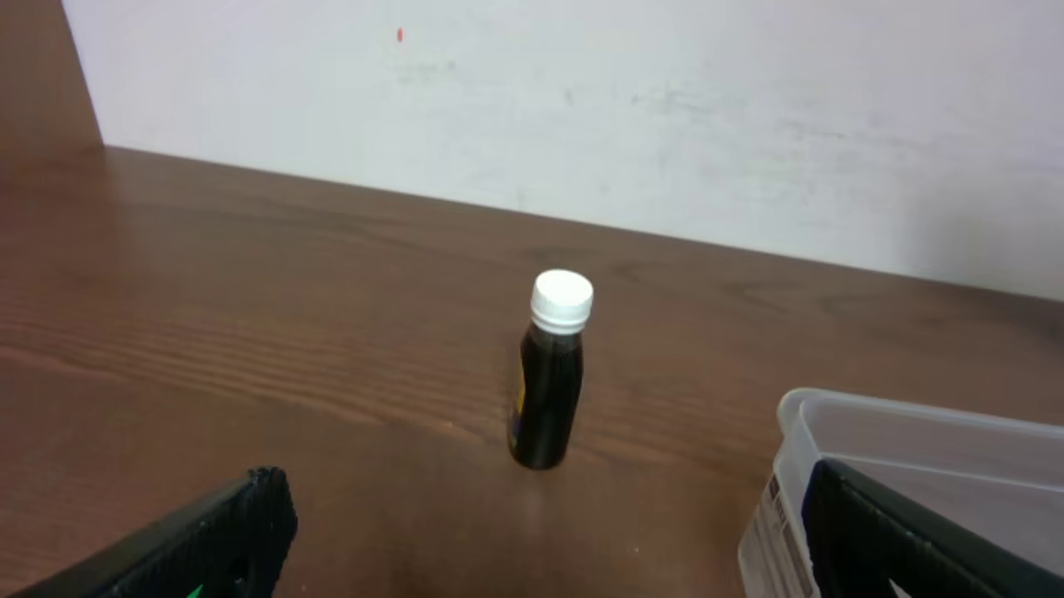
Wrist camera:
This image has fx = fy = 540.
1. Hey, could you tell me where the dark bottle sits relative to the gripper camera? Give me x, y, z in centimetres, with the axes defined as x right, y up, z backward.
(0.8, -2.5, -27.0)
